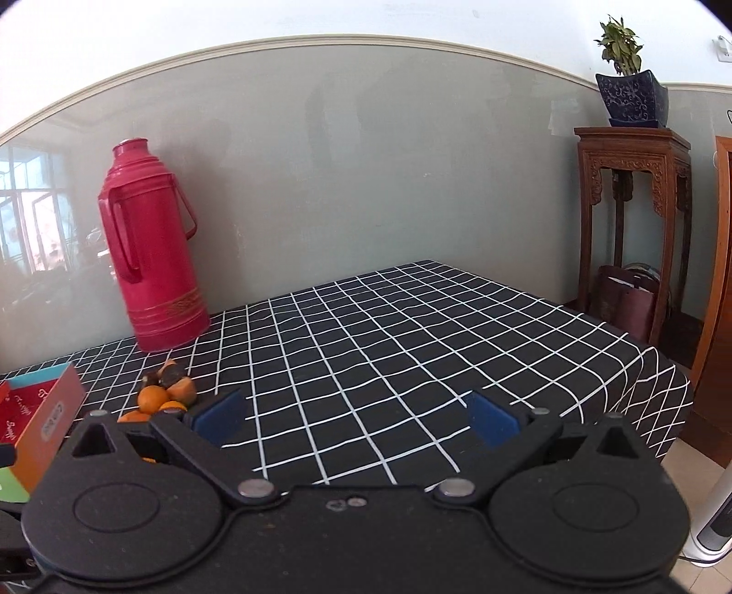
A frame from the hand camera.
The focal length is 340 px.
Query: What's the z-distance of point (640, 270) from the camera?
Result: 79.4 centimeters, roughly.
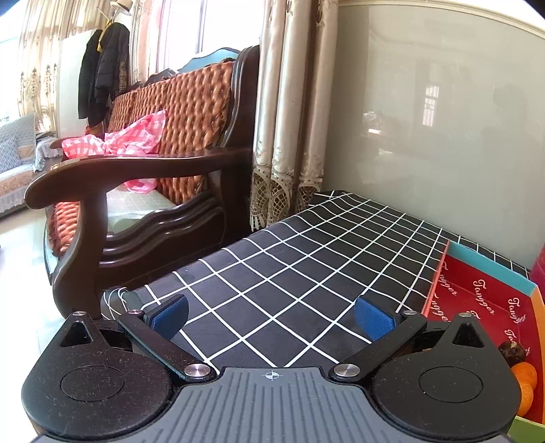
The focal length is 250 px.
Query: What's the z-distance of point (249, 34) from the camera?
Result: 76.3 centimeters, roughly.
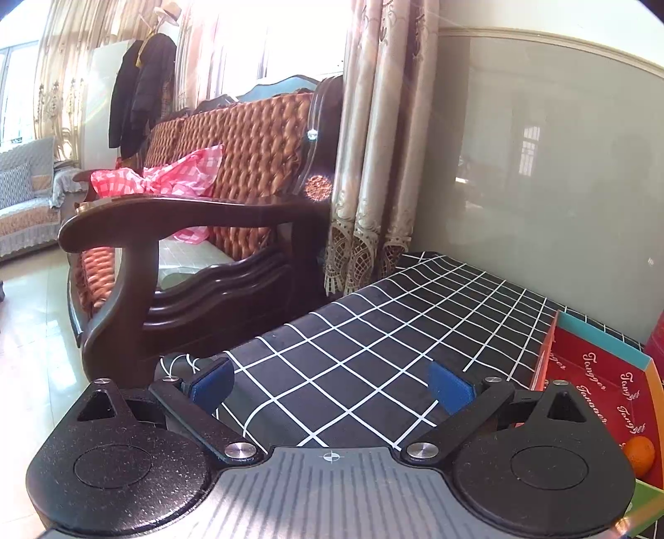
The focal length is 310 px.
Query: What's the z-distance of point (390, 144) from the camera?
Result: 53.8 centimeters, roughly.
